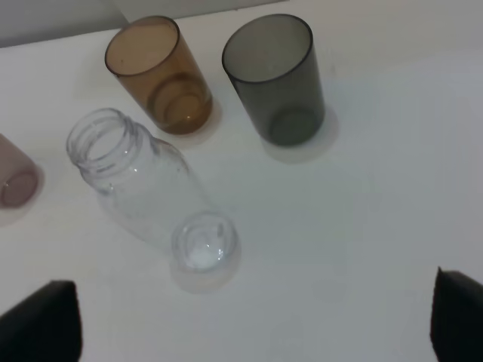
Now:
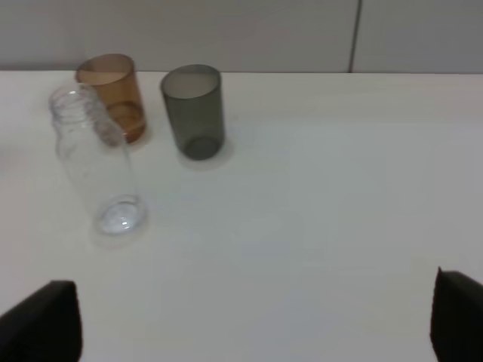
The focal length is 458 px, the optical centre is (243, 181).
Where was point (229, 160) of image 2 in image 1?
[333, 142]
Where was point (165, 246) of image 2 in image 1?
[267, 286]
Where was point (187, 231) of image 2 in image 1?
[293, 262]
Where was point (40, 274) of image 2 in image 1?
[119, 333]
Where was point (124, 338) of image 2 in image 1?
out of view
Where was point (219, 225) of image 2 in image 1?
[335, 250]
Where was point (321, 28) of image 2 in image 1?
out of view
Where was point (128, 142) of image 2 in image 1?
[196, 124]
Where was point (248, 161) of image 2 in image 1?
[361, 141]
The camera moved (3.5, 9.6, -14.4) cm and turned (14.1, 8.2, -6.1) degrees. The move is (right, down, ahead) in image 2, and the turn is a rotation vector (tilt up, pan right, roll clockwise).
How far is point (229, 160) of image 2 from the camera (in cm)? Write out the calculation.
Same point in image 1: (333, 142)
Lens distortion: small
Without the rotation = (333, 142) rotated by (-14.1, -8.2, 6.1) degrees = (264, 261)
Parallax in y = 261 - 160 = 101 px
Pixels from centre = 261 - 181 = 80 px
Depth = (focal length * move down - pixels from centre * move ahead) / parallax = (458 * 9.6 - 80 * (-14.4)) / 101 = (4396.8 - (-1152)) / 101 = 5548.8 / 101 = 54.9 cm
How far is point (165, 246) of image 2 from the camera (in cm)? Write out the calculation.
Same point in image 1: (267, 286)
Lens distortion: small
Without the rotation = (267, 286) rotated by (-14.1, -8.2, 6.1) degrees = (181, 414)
Parallax in y = 414 - 246 = 168 px
Pixels from centre = 414 - 181 = 233 px
Depth = (focal length * move down - pixels from centre * move ahead) / parallax = (458 * 9.6 - 233 * (-14.4)) / 168 = (4396.8 - (-3355.2)) / 168 = 7752 / 168 = 46.1 cm
